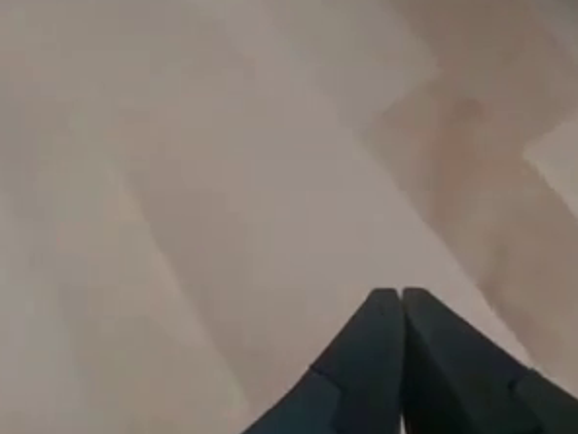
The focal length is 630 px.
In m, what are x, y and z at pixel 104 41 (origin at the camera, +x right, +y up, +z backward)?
(-0.085, 0.081, -0.300)

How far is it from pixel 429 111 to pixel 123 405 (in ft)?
0.540

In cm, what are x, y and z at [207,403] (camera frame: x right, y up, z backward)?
(-2.9, -6.7, -22.8)

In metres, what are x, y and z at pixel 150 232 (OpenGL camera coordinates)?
(-0.055, -0.006, -0.259)

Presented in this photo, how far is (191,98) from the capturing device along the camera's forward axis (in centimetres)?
28.0

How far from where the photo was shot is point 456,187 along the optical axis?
244 millimetres

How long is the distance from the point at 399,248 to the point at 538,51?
0.346 feet

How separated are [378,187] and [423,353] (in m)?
0.167

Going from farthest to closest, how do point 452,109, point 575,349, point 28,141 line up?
point 28,141, point 452,109, point 575,349

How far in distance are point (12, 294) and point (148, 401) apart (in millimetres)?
74

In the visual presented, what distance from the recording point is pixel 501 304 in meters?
0.224

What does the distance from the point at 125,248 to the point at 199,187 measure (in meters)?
0.038

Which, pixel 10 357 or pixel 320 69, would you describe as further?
pixel 320 69

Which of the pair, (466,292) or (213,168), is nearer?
(466,292)

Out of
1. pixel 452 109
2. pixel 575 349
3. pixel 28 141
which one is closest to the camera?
pixel 575 349

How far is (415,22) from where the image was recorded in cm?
27.6

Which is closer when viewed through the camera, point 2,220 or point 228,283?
point 228,283

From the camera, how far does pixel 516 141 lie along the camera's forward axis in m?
0.247

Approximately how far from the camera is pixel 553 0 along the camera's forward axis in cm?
26.9

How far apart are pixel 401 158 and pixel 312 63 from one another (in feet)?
0.201

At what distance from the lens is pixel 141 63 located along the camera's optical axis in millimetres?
292

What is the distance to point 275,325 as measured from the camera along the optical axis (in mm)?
235

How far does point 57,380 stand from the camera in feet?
0.793
